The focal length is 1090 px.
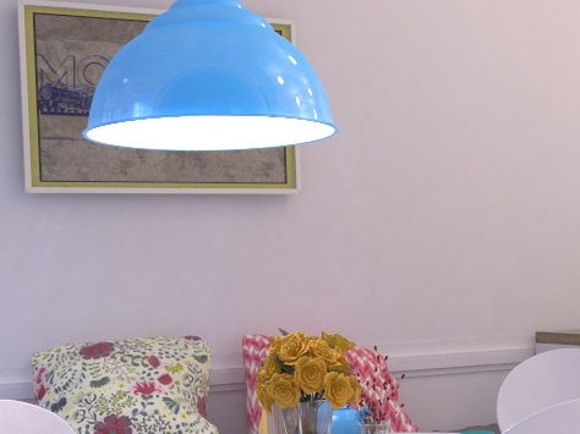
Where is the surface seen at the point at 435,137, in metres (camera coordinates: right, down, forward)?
(0.57, -0.31, 4.28)

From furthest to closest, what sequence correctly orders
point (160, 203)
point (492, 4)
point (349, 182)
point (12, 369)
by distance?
point (492, 4) > point (349, 182) > point (160, 203) > point (12, 369)

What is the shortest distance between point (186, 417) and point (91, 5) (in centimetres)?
142

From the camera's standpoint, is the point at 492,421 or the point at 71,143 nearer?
the point at 71,143

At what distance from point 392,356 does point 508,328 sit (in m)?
0.55

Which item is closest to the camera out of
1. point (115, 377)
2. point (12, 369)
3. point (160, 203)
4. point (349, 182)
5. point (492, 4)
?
point (115, 377)

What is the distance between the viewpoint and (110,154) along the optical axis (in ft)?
12.2

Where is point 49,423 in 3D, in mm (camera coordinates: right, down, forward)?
(-540, 465, 2443)

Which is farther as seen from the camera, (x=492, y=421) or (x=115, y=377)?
(x=492, y=421)

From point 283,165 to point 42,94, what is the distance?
87cm

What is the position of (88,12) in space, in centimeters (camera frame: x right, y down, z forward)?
(-67, -67, 373)

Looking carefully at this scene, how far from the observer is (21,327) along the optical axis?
3.63 metres

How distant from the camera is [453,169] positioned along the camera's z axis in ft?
14.1

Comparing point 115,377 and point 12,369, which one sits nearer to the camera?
point 115,377

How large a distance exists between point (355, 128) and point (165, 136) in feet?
5.09

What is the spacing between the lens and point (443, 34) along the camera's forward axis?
170 inches

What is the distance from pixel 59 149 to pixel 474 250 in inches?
65.5

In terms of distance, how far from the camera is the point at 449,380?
166 inches

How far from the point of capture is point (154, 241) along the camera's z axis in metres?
3.82

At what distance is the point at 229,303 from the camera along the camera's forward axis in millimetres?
3909

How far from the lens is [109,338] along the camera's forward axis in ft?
12.3

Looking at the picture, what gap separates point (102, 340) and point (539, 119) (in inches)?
78.7

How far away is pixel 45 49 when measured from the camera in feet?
12.0
